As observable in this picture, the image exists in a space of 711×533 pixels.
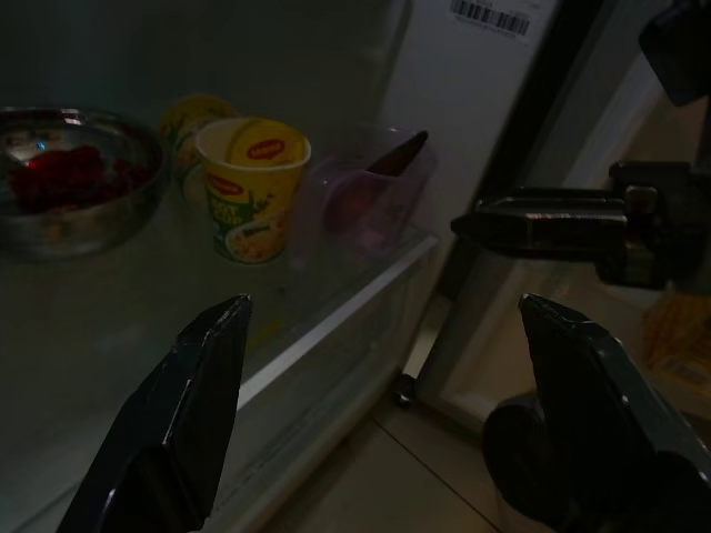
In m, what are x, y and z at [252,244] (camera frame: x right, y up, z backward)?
(-0.096, 0.019, -0.404)

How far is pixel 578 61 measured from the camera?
1.252 ft

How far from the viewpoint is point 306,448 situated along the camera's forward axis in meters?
0.562

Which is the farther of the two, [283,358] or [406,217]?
[406,217]

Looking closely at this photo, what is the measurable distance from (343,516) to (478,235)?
531 millimetres

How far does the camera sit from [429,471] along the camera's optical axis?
68.3cm

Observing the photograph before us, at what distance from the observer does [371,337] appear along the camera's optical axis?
616 mm

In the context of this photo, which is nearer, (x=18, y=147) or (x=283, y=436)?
(x=18, y=147)

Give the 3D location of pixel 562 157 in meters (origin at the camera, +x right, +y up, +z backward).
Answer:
(0.188, 0.101, -0.417)

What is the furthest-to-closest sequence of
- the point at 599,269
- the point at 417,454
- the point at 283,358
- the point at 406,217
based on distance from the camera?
the point at 417,454 → the point at 406,217 → the point at 283,358 → the point at 599,269

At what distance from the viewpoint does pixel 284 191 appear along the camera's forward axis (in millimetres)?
369

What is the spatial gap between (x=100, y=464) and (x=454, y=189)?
46.2cm

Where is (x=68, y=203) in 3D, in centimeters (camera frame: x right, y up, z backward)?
(-25.4, 5.5, -39.1)

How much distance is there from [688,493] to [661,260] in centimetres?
16.1

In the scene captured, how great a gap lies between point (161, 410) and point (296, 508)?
0.613m

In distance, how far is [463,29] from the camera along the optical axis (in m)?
0.422

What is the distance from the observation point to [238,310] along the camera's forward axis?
101 millimetres

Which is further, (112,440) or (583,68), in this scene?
(583,68)

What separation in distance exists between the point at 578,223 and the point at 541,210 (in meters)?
0.016

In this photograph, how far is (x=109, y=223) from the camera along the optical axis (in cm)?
37.0

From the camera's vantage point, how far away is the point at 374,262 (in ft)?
1.569

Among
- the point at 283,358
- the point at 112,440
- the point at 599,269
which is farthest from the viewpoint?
the point at 283,358

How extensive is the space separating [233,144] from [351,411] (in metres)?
0.408
